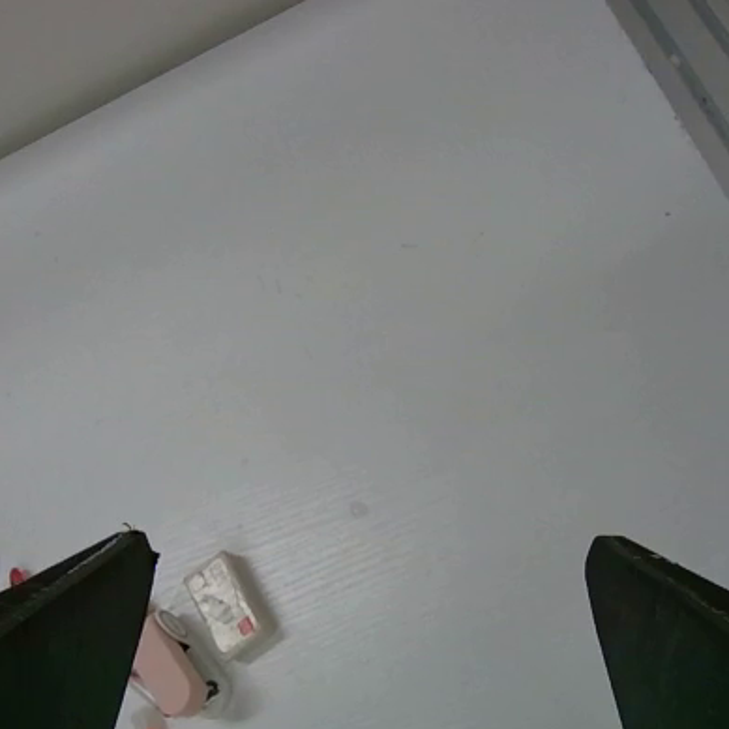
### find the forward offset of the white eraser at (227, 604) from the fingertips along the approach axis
12.2 cm

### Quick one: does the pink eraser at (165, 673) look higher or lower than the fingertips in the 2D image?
lower

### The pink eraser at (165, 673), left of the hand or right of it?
left

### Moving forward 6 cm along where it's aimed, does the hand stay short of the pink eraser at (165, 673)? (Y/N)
Y

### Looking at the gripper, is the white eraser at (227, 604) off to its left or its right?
left

